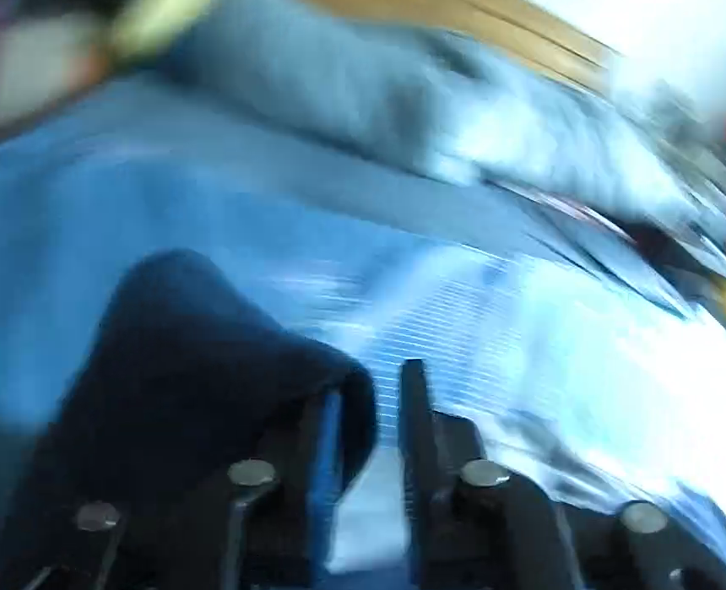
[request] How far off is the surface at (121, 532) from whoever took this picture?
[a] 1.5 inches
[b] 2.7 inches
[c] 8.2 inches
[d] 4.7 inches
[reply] [b]
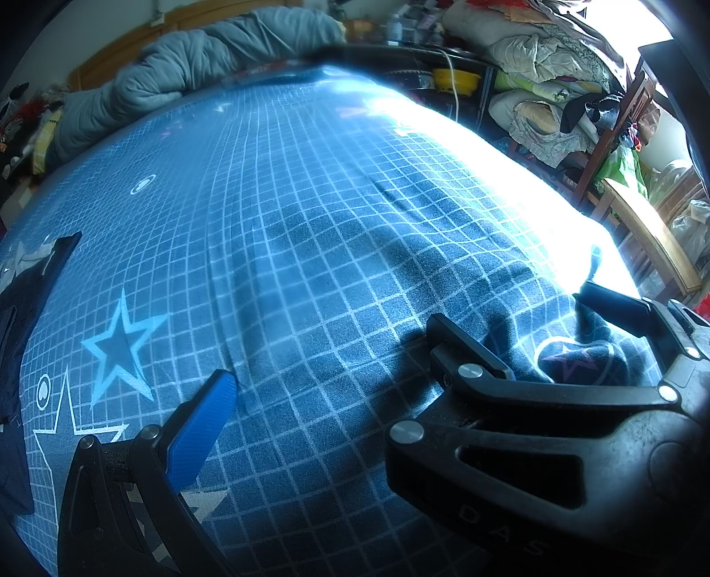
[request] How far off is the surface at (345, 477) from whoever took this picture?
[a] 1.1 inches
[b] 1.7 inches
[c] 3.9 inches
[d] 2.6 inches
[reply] [c]
